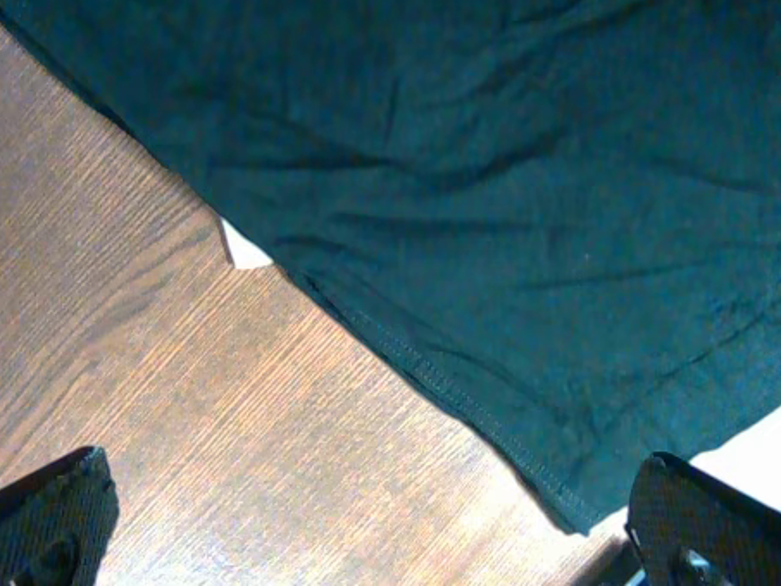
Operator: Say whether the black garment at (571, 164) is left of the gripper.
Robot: No.
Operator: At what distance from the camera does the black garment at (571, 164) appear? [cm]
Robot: 30.6
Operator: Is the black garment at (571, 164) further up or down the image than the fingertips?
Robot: Up.
